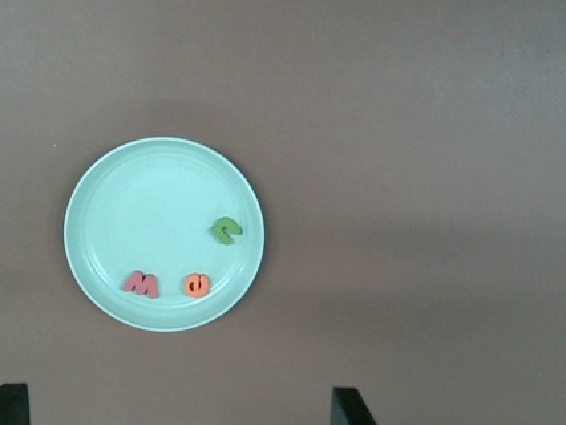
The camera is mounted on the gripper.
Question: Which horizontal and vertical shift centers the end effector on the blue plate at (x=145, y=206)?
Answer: Left by 0.060m, then up by 0.023m.

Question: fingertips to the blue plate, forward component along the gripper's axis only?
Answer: 0.365m.

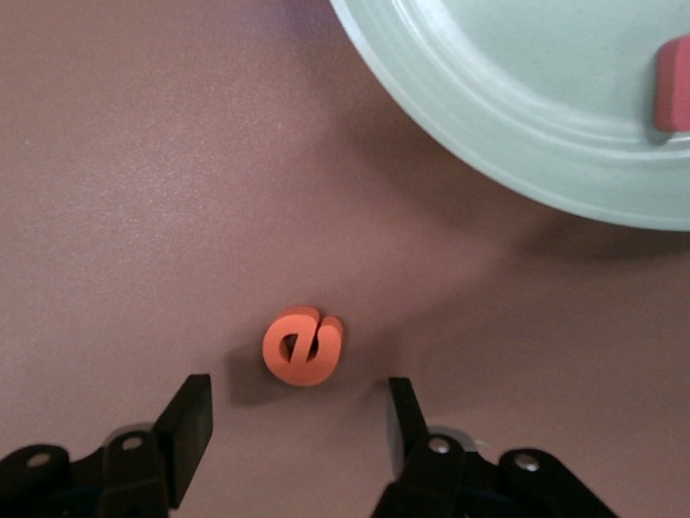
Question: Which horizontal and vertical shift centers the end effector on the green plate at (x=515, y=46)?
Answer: Right by 0.062m, then up by 0.114m.

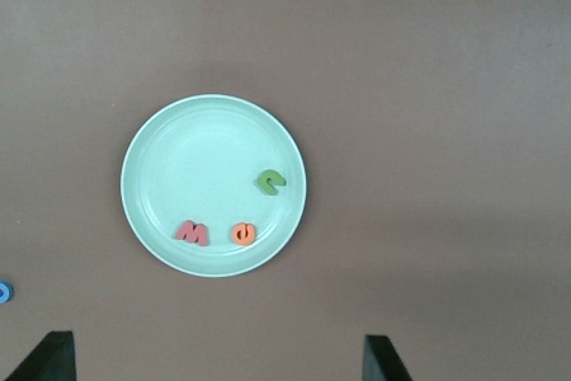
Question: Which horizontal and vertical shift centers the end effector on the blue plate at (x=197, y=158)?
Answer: Left by 0.049m, then up by 0.025m.

